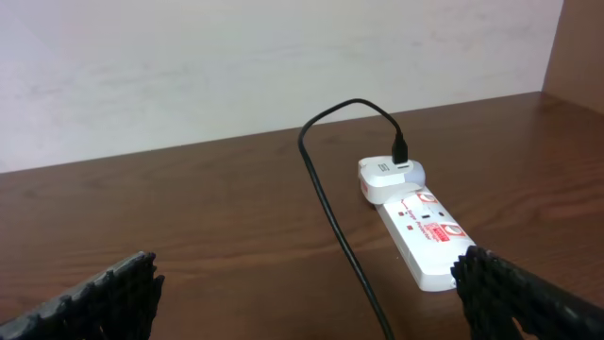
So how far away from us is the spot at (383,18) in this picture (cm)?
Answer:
54.5 cm, roughly.
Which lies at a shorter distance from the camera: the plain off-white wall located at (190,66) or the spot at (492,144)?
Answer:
The spot at (492,144) is closer.
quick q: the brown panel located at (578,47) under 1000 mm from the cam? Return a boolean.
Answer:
true
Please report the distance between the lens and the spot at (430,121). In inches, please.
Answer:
About 22.3 in.
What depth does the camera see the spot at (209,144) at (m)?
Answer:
It's 0.616 m away.
